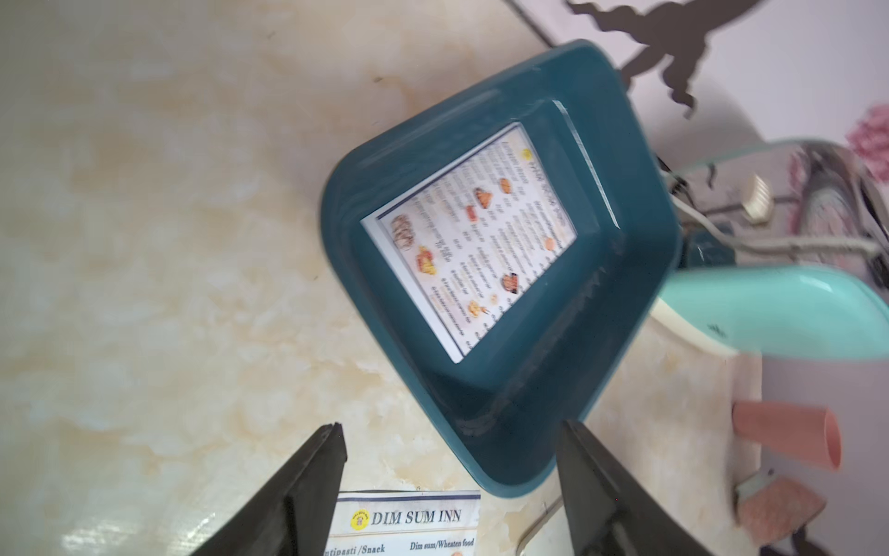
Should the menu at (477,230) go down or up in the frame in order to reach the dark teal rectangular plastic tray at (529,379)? Down.
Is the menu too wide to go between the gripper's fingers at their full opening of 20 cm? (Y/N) N.
